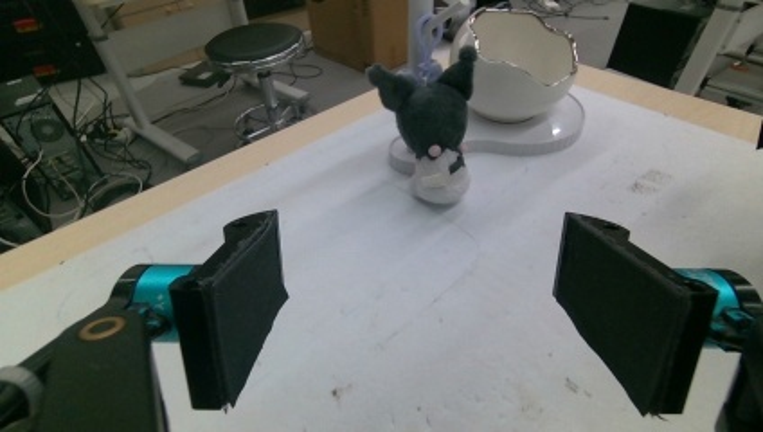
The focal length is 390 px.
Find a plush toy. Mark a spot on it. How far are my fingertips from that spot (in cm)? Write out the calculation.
Where the fingertips would meet: pixel (415, 241), depth ≈ 11.4 cm
Plush toy: pixel (427, 103), depth ≈ 31.4 cm
Ahead = object depth - fingertip depth = 31.4 - 11.4 = 20.0 cm
Right of the fingertips ≈ 2.7 cm
Down from the fingertips ≈ -9.8 cm
Distance = √(ahead² + right² + down²) = √(20.0² + 2.7² + (-9.8)²) = 22.4 cm
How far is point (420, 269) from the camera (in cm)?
31.0
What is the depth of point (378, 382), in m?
0.246
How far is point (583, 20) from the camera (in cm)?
256.2
